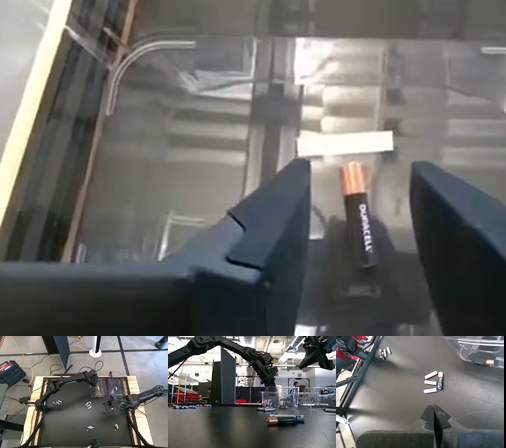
**up/down in my cam frame to face the dark copper-tipped battery near (357, 221)**
down

**Compute the distance along the gripper's forward axis from the finger tips to the dark copper-tipped battery near (357, 221). Report lengths in cm. No need to be exact.**
8 cm

